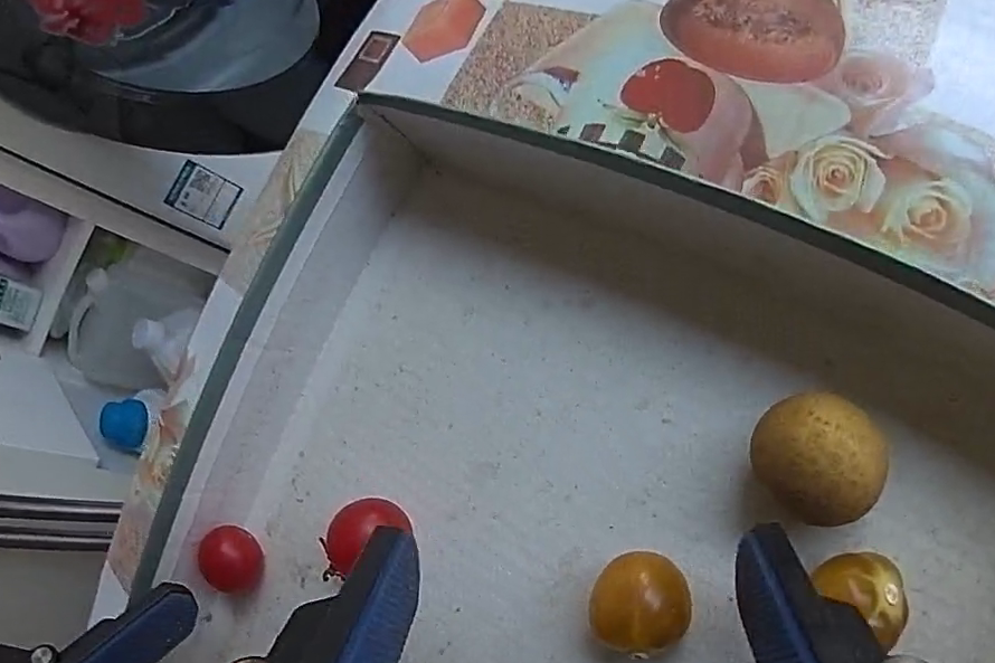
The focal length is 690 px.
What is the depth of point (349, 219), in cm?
18.3
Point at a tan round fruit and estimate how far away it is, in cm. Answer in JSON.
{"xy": [818, 458], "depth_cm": 11.9}
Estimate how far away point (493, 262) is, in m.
0.18
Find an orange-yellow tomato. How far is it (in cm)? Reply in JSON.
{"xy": [641, 602], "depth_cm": 12.9}
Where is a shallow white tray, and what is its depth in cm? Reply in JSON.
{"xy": [702, 196], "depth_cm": 13.2}
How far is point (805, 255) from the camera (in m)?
0.13
